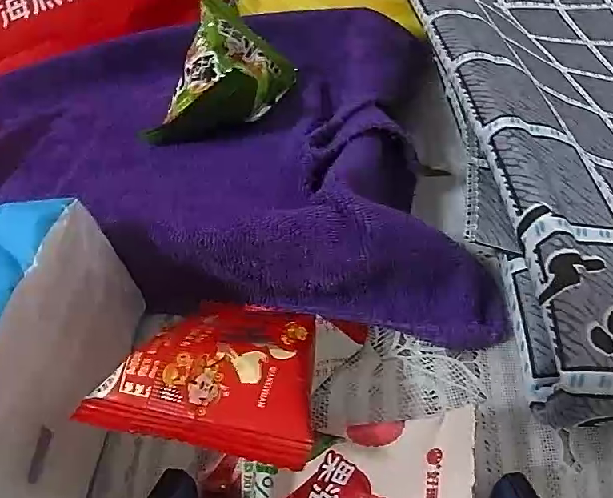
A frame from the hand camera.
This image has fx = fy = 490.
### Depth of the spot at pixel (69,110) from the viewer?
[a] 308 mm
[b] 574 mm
a

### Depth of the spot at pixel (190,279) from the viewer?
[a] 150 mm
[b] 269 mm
a

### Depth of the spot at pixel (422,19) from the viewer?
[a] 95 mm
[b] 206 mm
b

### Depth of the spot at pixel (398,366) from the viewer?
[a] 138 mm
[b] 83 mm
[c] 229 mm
a

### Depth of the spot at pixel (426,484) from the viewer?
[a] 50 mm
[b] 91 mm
b

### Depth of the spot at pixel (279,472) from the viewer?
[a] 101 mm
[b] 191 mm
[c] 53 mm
a

